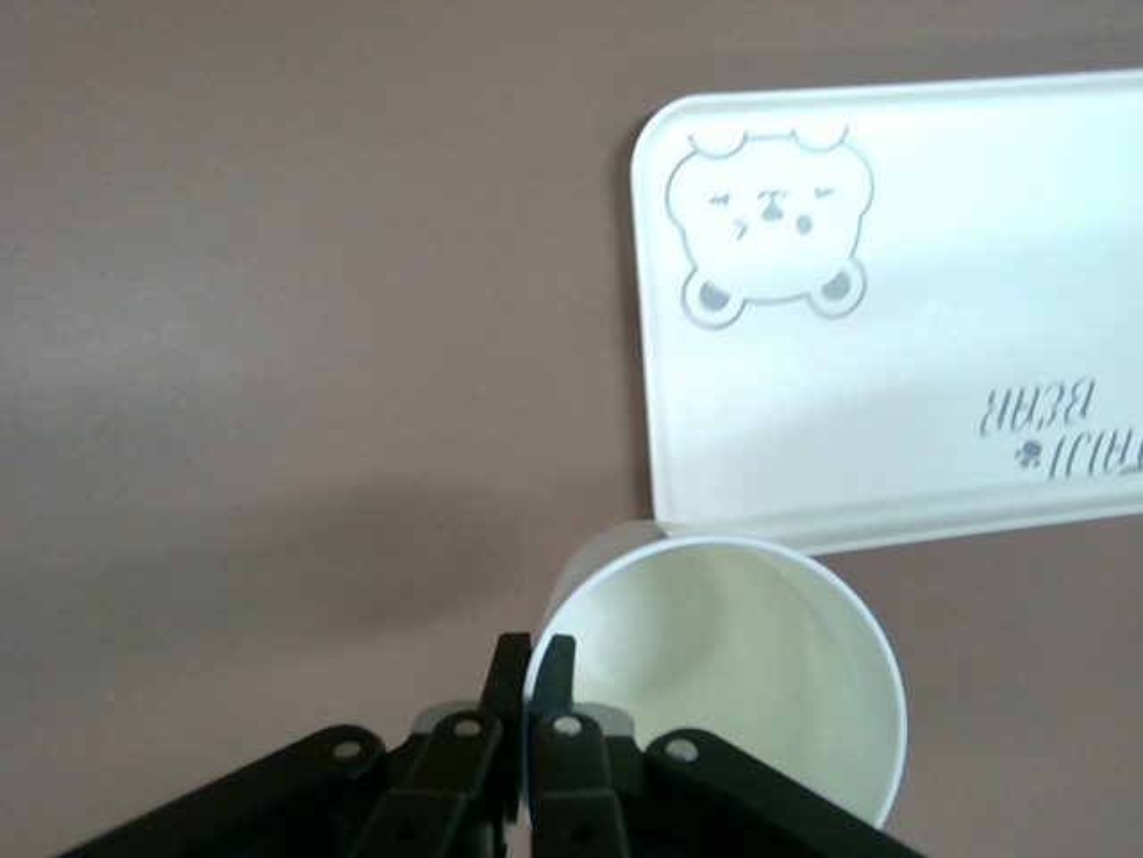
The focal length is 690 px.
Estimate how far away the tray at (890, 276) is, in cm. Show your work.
True size ≈ 22.4 cm
Opposite edges: (884, 86), (910, 540)
Apparent size = √((910 − 884)² + (540 − 86)²) = 455 px
Distance from the camera = focal length × true size ÷ apparent size = 690 × 22.4 ÷ 455 = 34.0 cm
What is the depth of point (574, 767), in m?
0.105
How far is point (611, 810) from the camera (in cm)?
9.0
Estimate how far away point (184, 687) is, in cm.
33.7
